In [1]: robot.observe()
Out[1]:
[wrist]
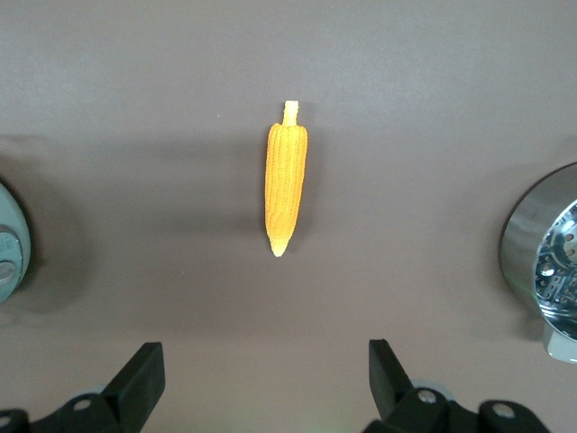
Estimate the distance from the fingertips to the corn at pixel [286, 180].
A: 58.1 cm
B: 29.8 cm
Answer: B: 29.8 cm
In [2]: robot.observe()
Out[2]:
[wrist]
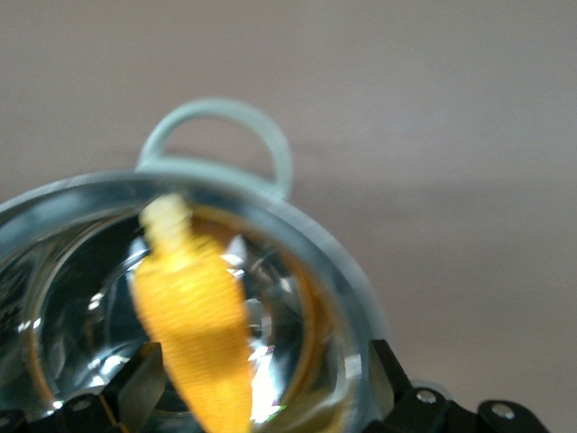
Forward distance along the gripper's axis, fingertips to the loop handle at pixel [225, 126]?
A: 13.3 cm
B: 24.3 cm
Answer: A: 13.3 cm
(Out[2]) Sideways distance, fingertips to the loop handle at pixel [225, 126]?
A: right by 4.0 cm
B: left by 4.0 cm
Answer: B: left by 4.0 cm
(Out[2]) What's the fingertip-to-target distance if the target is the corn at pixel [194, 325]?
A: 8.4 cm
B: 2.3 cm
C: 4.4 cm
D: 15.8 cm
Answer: C: 4.4 cm
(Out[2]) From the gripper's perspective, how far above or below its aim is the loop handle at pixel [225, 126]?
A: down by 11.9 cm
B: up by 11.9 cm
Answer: B: up by 11.9 cm
